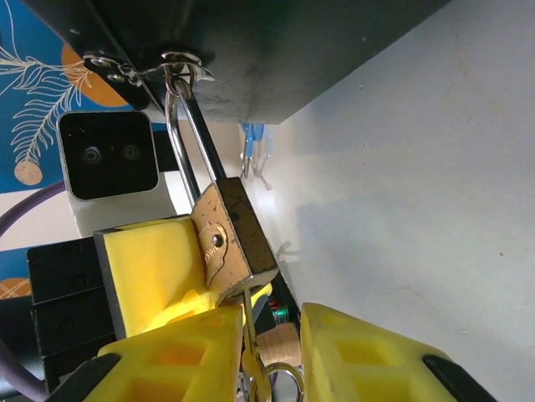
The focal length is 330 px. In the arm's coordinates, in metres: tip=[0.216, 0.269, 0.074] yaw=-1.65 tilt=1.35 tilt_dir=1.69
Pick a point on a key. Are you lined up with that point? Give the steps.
Key: at (248, 322)
Going straight down, the gripper lands at: (471, 279)
Gap right in the picture ≈ 0.002 m
Gap up in the picture ≈ 0.003 m
Picture right, in the arm's axes = (cos(yaw), sin(yaw)) = (cos(-1.65), sin(-1.65)) = (-0.079, -0.997)
Picture up, in the arm's axes = (-sin(yaw), cos(yaw)) = (0.997, -0.079)
Move = gap right × picture right + gap up × picture up = 0.002 × (-0.079, -0.997) + 0.003 × (0.997, -0.079) = (0.003, -0.002) m
Target = tip + move = (0.216, 0.269) + (0.003, -0.002) = (0.219, 0.267) m
Distance to move = √(0.003² + (-0.002)²) = 0.004 m
Lined up (within 0.02 m)? 0.004 < 0.02, so yes
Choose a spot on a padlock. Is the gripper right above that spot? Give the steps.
Padlock: at (232, 243)
Going straight down, the gripper lands at: (471, 279)
Gap right in the picture ≈ -0.001 m
Gap up in the picture ≈ 0.031 m
Picture right, in the arm's axes = (cos(yaw), sin(yaw)) = (cos(-1.65), sin(-1.65)) = (-0.079, -0.997)
Picture up, in the arm's axes = (-sin(yaw), cos(yaw)) = (0.997, -0.079)
Move = gap right × picture right + gap up × picture up = -0.001 × (-0.079, -0.997) + 0.031 × (0.997, -0.079) = (0.031, -0.001) m
Target = tip + move = (0.216, 0.269) + (0.031, -0.001) = (0.247, 0.268) m
Distance to move = √(0.031² + (-0.001)²) = 0.031 m
Lined up (within 0.02 m)? 0.031 ≥ 0.02, so no
